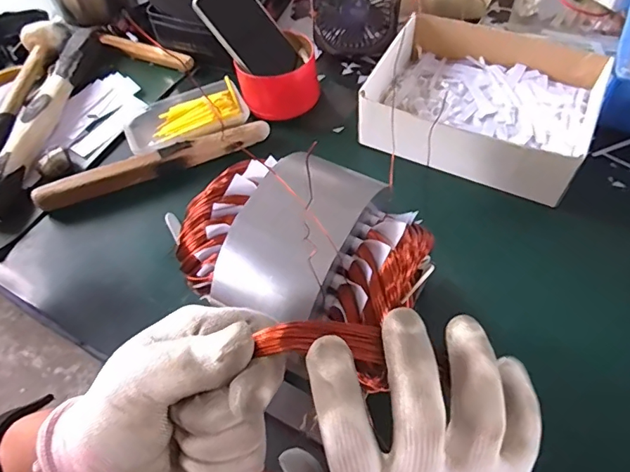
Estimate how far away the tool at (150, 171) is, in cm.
57.4
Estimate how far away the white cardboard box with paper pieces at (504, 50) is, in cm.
56.5
